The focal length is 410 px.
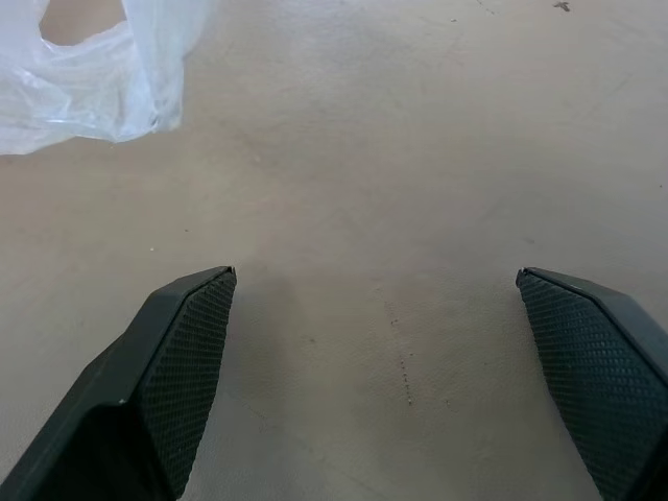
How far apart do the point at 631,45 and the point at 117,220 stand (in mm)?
194

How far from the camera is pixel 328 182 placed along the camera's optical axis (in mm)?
126

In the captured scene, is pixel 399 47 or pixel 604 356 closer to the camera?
pixel 604 356

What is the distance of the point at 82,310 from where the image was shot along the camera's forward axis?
0.104 meters

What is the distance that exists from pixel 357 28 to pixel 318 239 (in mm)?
99

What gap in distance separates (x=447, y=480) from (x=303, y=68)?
13.3cm

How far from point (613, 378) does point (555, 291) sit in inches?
0.92

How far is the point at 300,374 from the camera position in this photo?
9.6cm

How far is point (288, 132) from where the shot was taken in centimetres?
13.4

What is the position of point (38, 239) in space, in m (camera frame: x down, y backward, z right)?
(-0.003, -0.112, -0.081)

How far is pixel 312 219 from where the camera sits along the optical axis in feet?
0.390

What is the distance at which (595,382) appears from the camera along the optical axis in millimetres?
71

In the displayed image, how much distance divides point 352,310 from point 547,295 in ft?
0.146

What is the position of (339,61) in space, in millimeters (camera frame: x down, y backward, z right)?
(-69, -149, 2)

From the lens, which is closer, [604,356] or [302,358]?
[604,356]

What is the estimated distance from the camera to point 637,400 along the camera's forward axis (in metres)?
0.062

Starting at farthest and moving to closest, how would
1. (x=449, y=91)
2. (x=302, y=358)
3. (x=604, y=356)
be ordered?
1. (x=449, y=91)
2. (x=302, y=358)
3. (x=604, y=356)

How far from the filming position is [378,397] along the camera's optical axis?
0.305 ft

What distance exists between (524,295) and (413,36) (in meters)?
0.118

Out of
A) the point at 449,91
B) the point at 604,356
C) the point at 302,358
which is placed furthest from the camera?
the point at 449,91

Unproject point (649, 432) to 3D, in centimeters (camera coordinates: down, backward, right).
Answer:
(2.7, -6.0, 4.6)

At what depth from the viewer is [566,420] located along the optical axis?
82 mm

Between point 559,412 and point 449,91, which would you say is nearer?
point 559,412
